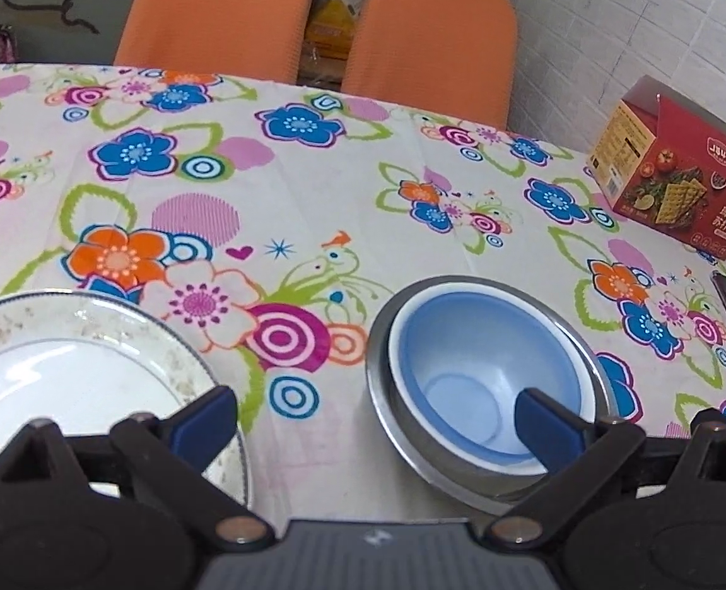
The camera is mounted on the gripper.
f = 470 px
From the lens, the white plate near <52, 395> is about 189 mm away.
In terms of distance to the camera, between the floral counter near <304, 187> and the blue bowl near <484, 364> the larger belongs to the floral counter.
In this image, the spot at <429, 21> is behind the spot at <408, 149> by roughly 384 mm.
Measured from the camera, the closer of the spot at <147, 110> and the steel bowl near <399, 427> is the steel bowl near <399, 427>.
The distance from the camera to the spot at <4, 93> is 359 mm.
